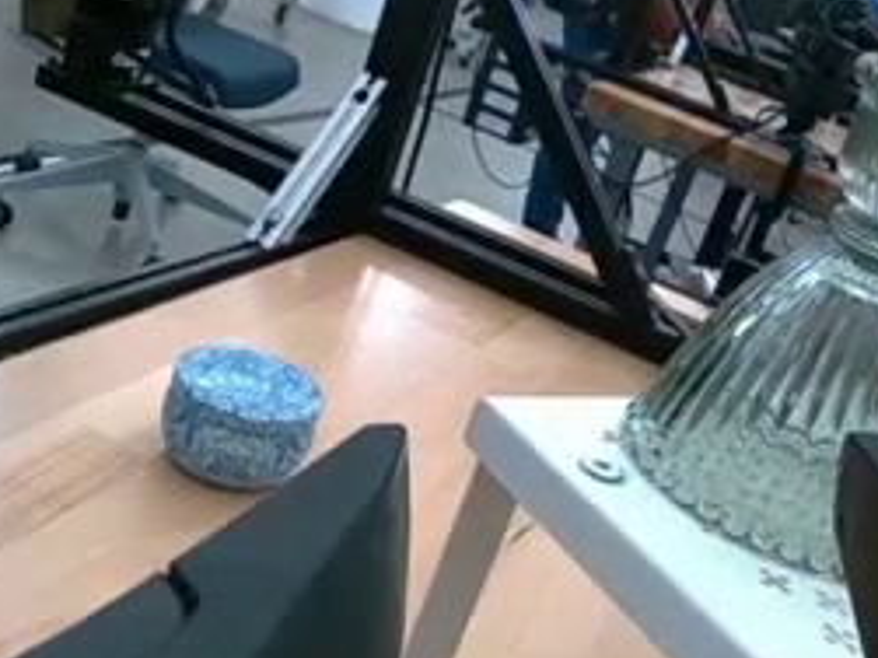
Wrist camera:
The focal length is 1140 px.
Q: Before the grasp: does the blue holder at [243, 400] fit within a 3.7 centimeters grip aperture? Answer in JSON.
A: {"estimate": false}
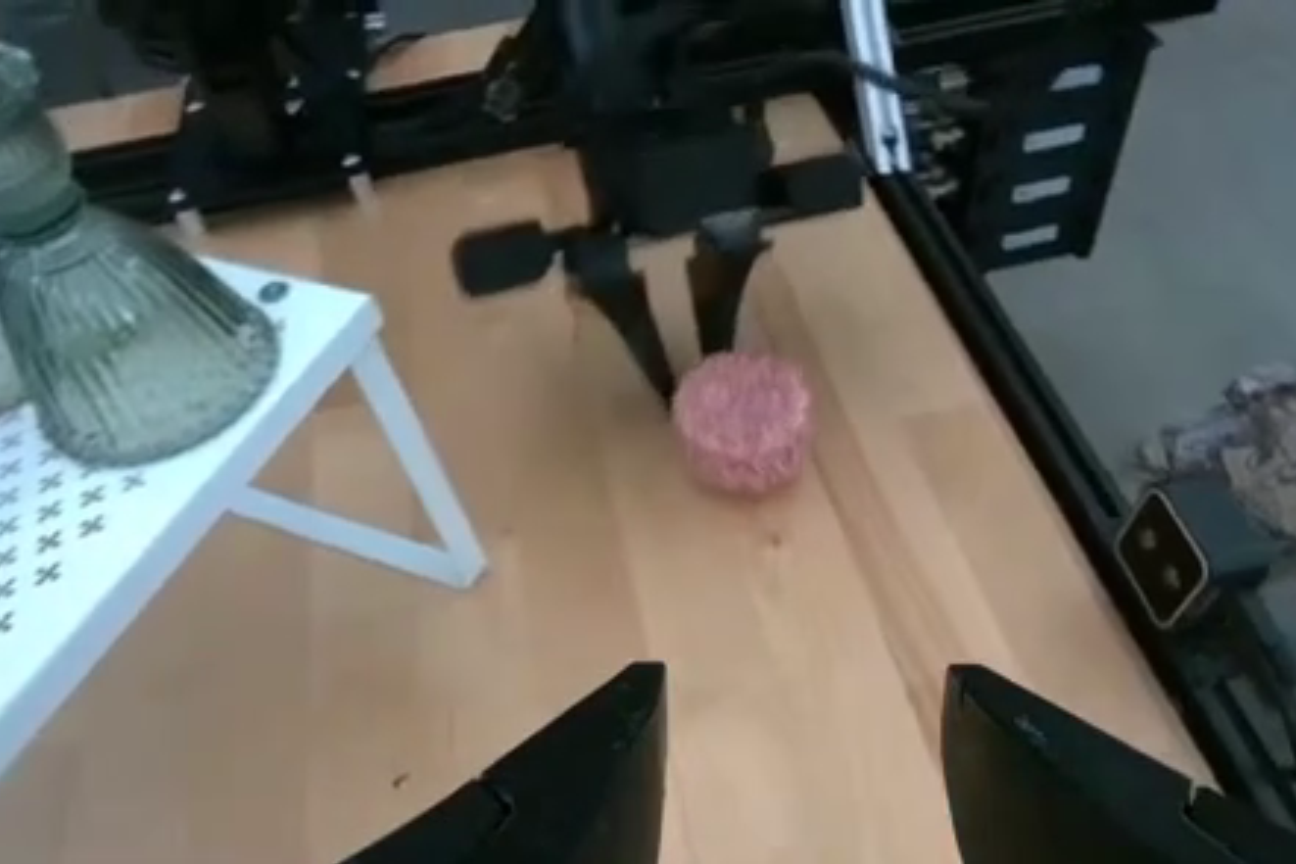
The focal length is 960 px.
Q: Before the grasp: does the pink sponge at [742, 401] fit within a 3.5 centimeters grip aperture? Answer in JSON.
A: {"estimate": false}
